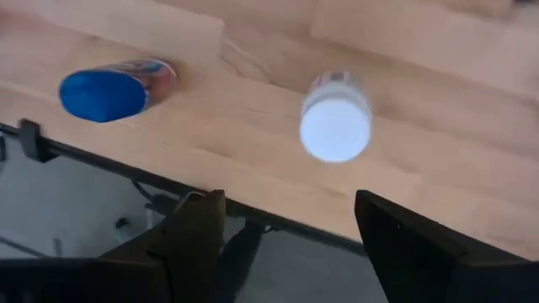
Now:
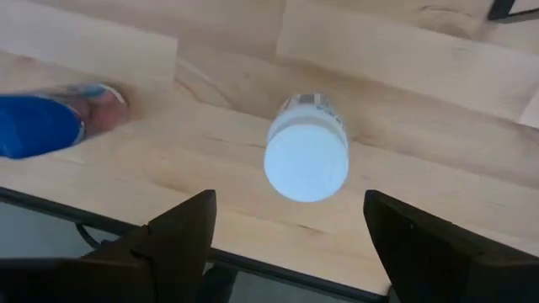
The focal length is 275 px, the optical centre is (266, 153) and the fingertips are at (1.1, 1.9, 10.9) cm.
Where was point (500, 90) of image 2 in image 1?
[519, 70]
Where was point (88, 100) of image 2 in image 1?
[150, 75]
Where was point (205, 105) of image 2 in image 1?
[246, 80]
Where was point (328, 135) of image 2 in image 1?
[354, 109]
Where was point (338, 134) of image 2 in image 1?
[363, 108]
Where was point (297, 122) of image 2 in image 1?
[328, 97]
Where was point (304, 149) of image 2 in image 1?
[333, 119]
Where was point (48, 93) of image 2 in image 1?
[120, 69]
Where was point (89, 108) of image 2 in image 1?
[150, 81]
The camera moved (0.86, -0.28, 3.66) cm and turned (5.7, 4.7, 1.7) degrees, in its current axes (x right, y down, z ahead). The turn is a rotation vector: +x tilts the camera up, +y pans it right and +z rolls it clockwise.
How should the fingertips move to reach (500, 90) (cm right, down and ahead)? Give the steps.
In image 1: (519, 70)
Lens distortion: small
With the camera's turn undone = (519, 70) rotated by (-5.7, -4.7, -1.7) degrees = (473, 97)
Parallax in x = 473 - 500 = -27 px
Pixels from centre = 473 - 266 = 207 px
Depth = (focal length × move right - pixels from centre × move ahead) / parallax = (275 × 0.86 - 207 × 3.66) / (-27) = (236.5 - 757.62) / (-27) = -521.12 / (-27) = 19.3 cm
Right of the camera ≈ 16.7 cm
Down from the camera ≈ -4.5 cm
From the fingertips = (right, down, depth) - fingertips = (16.7, -4.5, 19.3) - (1.1, 1.9, 10.9) = (15.6, -6.4, 8.4) cm
Would closing now pinch that exact spot? no
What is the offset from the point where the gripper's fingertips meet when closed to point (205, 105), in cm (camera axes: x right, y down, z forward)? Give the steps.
In image 1: (246, 80)
Lens distortion: small
With the camera's turn undone = (246, 80) rotated by (-5.7, -4.7, -1.7) degrees = (222, 109)
Parallax in x = 222 - 205 = 17 px
Pixels from centre = 222 - 266 = -44 px
Depth = (focal length × move right - pixels from centre × move ahead) / parallax = (275 × 0.86 - (-44) × 3.66) / 17 = (236.5 - (-161.04)) / 17 = 397.54 / 17 = 23.4 cm
Right of the camera = (x - centre x) × depth / focal length = (205 - 266) × 23.4 / 275 = -5.2 cm
Down from the camera = (y - centre y) × depth / focal length = (105 - 153) × 23.4 / 275 = -4.1 cm
From the fingertips = (right, down, depth) - fingertips = (-5.2, -4.1, 23.4) - (1.1, 1.9, 10.9) = (-6.3, -6.0, 12.5) cm
Would closing now pinch that exact spot? no
